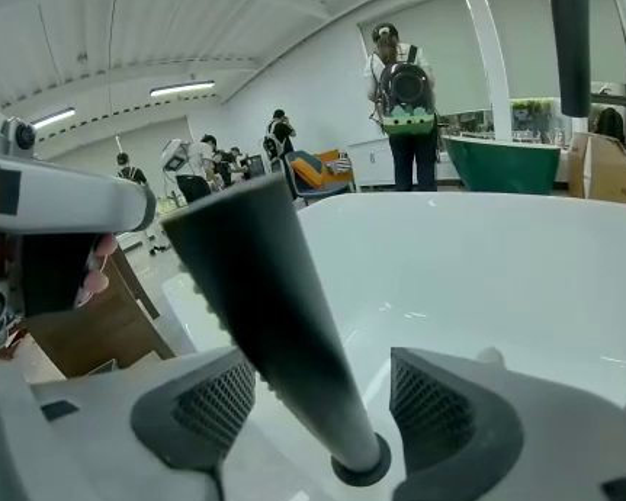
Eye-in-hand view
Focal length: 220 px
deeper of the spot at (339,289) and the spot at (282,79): the spot at (282,79)
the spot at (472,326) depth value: 56cm
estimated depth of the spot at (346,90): 280cm
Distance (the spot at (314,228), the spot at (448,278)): 46cm
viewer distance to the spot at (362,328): 78cm
